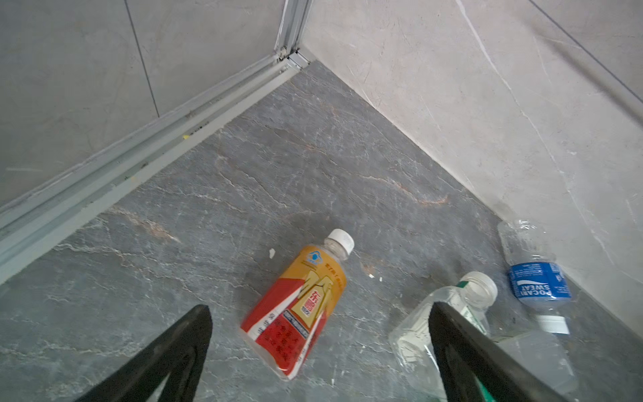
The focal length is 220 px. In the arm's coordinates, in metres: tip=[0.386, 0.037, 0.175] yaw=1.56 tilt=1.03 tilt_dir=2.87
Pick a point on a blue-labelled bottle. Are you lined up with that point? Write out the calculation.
Blue-labelled bottle: pixel (539, 283)
Where the gripper would land if lowered vertically: (268, 322)
Error right in the picture: about 0.401 m
Error up in the picture: about 0.043 m
Picture right, in the arm's axes = (cos(yaw), sin(yaw)) = (cos(1.56), sin(1.56)) = (0.011, 1.000)
Picture up, in the arm's axes = (-sin(yaw), cos(yaw)) = (-1.000, 0.011)
Move = error right * picture right + error up * picture up = 0.401 * (0.011, 1.000) + 0.043 * (-1.000, 0.011) = (-0.039, 0.401) m
Target = tip + move = (0.386, 0.037) + (-0.039, 0.401) = (0.347, 0.438) m
Distance to move = sqrt((-0.039)^2 + 0.401^2) = 0.403 m
Lined up (within 0.02 m)? 0.403 >= 0.02, so no
